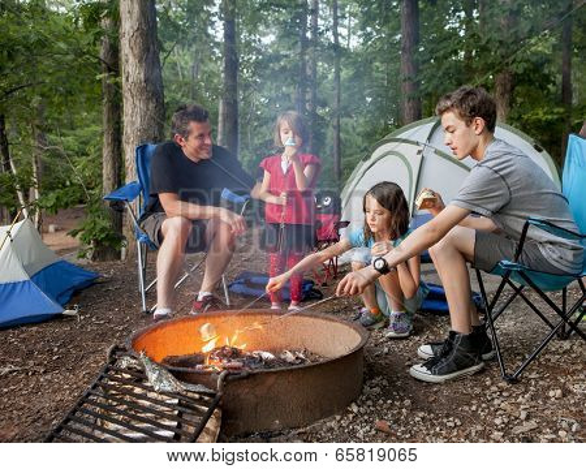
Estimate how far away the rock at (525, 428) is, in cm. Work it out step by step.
Edge pixels: (512, 432), (536, 423)
True size ≈ 8.8 cm
Size in the image = sqrt((536 - 512)^2 + (432 - 423)^2) = 26 px
Focal length ≈ 540 px
Distance = focal length * true size / size in the image = 540 * 8.8 / 26 = 182.8 cm
